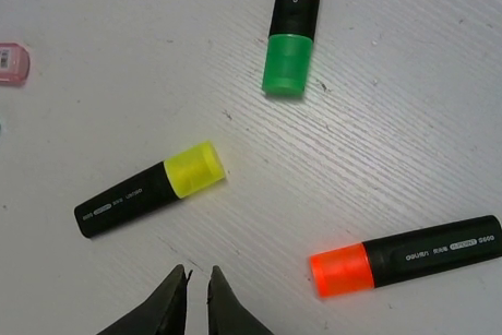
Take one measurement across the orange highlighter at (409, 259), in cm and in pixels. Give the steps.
Physical size ≈ 2.6 cm
Edge pixels: (403, 233), (414, 278)
Size in pixels = √((414 - 403)² + (278 - 233)²) = 46 px
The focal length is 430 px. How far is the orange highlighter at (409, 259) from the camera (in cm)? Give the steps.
Depth = focal length × physical size / size in pixels = 430 × 2.6 / 46 = 24.3 cm
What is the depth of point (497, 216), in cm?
24.0
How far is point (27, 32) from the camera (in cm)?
31.1
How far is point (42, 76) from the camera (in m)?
0.307
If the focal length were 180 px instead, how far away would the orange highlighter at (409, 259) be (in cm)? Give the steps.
Depth = focal length × physical size / size in pixels = 180 × 2.6 / 46 = 10.2 cm
